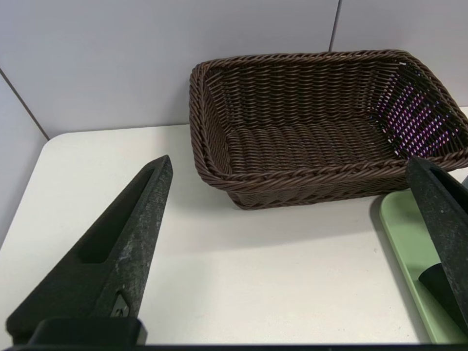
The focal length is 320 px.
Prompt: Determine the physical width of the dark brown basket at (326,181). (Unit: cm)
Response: 19.2cm.

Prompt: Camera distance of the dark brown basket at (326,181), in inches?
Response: 11.4in.

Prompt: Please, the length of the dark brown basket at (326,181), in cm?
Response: 30.1cm.

